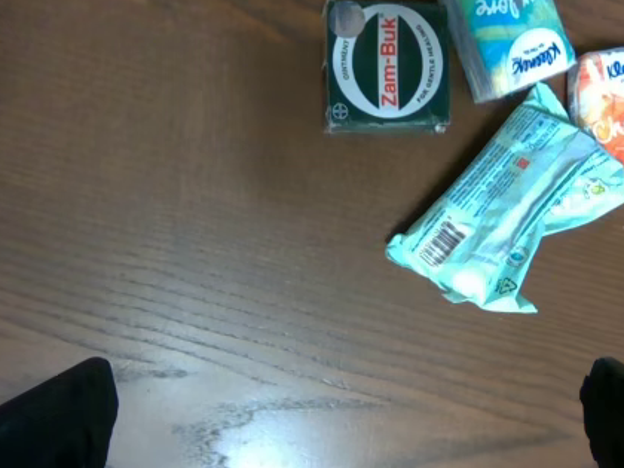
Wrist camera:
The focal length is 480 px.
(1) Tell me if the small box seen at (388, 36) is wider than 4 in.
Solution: no
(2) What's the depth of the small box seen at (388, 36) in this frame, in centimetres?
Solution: about 23.7 cm
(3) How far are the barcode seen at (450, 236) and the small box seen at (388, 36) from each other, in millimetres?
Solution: about 104 mm
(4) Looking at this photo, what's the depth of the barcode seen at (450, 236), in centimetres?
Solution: about 24.4 cm
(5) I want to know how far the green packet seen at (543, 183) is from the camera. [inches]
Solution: about 9.5 in
